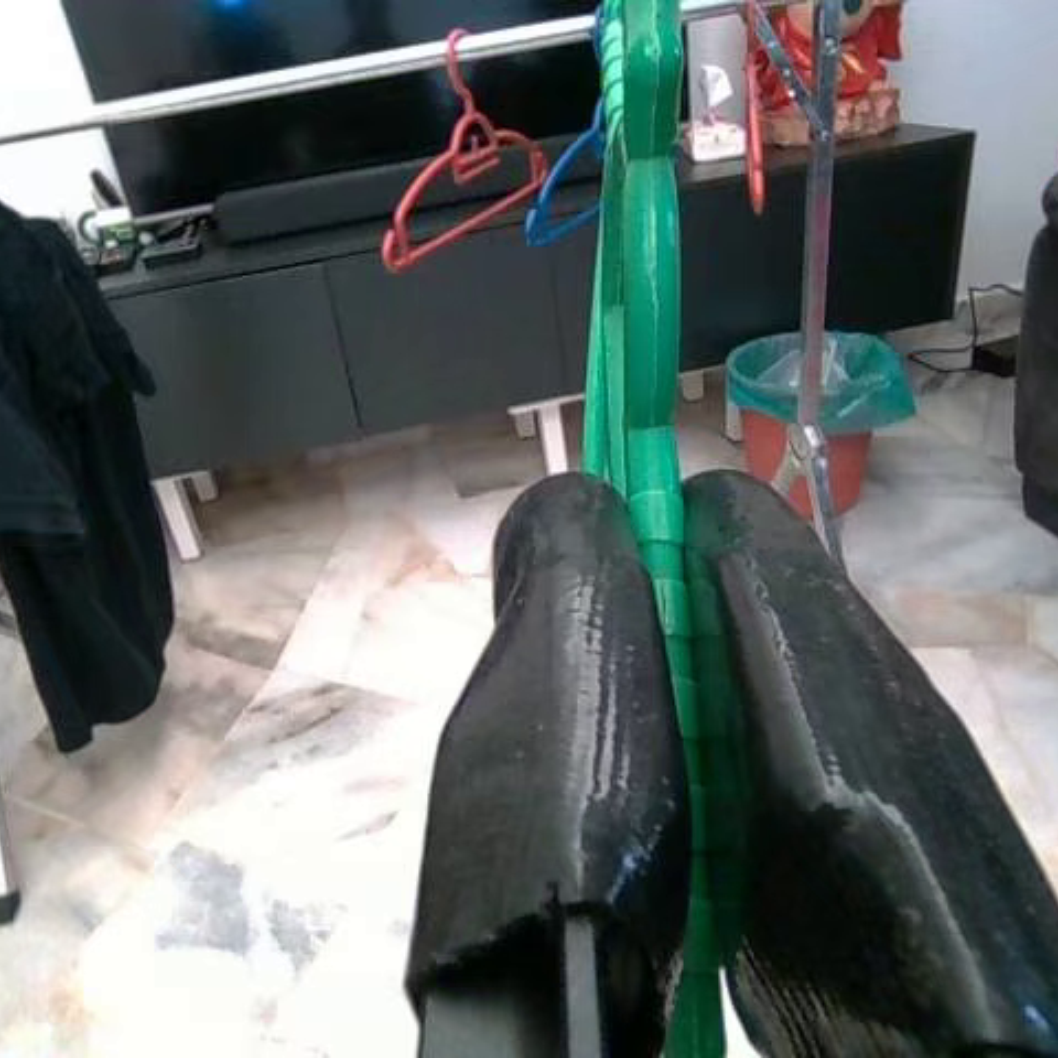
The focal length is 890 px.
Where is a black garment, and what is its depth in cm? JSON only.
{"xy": [38, 364], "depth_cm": 90.5}
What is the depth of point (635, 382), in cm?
9.6
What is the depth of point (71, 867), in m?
1.086
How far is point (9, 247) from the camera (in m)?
0.864
